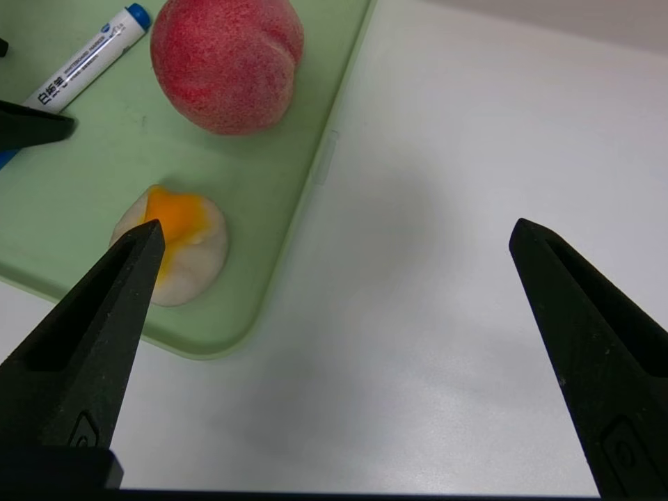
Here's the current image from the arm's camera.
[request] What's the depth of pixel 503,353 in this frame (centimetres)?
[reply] 23.2 centimetres
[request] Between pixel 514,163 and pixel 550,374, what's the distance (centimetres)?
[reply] 10.8 centimetres
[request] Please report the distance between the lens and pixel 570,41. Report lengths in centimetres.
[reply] 24.8 centimetres
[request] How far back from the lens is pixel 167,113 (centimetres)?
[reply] 25.5 centimetres
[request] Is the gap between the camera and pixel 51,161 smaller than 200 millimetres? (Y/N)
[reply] N
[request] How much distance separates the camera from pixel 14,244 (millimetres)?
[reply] 252 millimetres
